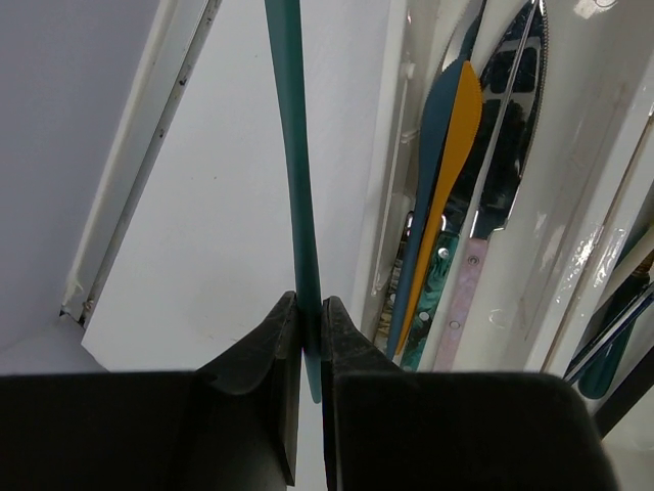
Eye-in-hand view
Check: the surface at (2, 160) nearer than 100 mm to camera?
no
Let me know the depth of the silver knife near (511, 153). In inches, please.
around 8.0 in
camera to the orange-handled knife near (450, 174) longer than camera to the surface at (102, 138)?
no
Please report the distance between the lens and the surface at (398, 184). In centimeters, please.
around 21.4 cm
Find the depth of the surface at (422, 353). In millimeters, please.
around 275 mm
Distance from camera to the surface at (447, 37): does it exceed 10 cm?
yes
